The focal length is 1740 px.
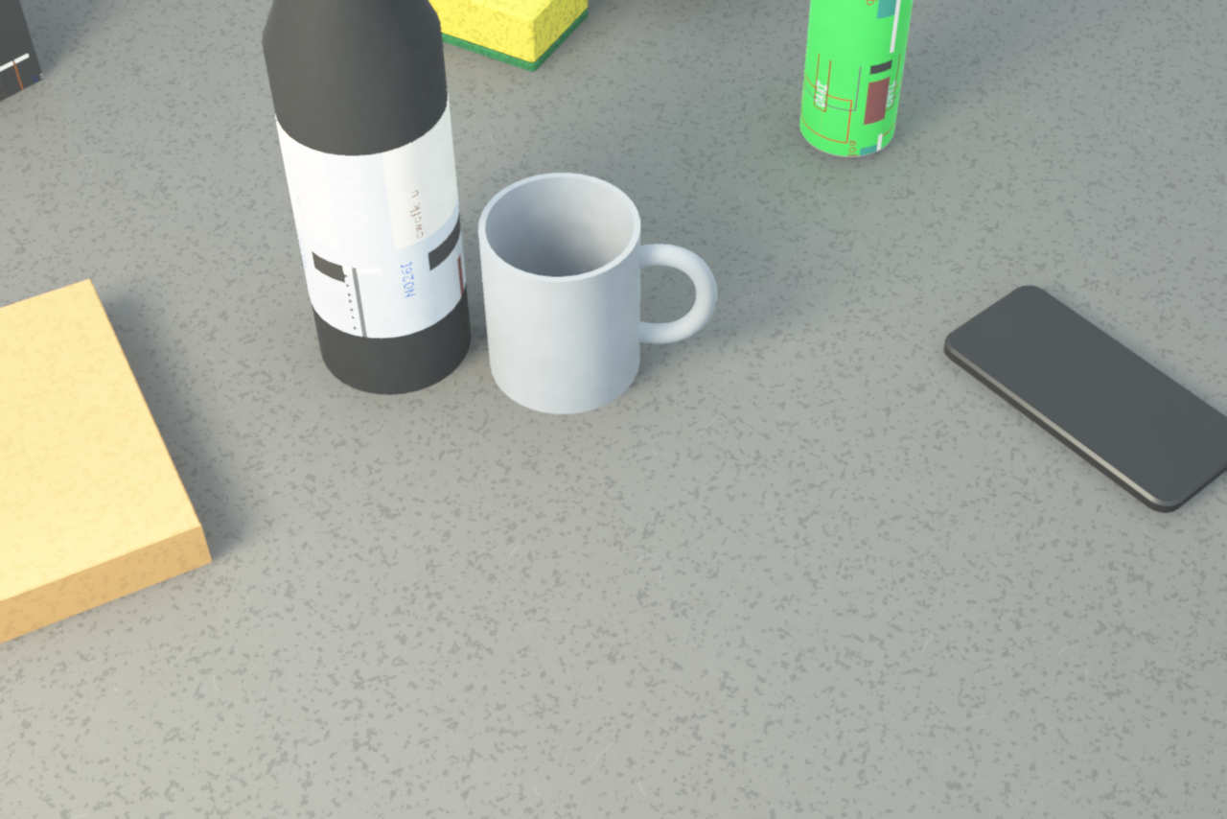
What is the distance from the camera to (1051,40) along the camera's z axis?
104.2 cm

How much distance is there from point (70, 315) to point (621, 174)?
0.304 m

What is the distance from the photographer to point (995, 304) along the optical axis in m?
0.880

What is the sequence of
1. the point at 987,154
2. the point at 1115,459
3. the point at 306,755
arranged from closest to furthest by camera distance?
1. the point at 306,755
2. the point at 1115,459
3. the point at 987,154

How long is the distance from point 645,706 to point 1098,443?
10.02 inches

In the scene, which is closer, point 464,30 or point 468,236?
point 468,236

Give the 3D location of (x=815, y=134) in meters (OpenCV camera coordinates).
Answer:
(0.112, -0.152, 0.964)

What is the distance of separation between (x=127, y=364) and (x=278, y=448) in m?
0.082

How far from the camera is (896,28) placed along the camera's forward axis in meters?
0.908

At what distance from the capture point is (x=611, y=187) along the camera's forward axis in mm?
821

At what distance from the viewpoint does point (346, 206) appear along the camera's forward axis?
763 millimetres

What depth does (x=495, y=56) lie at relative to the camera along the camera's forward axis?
1030 millimetres

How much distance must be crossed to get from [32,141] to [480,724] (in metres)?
0.471

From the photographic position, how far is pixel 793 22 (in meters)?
1.056

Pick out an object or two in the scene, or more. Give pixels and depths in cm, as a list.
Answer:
- phone (1095, 396): 83.7 cm

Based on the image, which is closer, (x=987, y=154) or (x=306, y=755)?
(x=306, y=755)

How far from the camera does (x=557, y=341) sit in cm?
80.7

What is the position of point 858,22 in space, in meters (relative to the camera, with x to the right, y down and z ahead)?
(0.126, -0.199, 0.898)
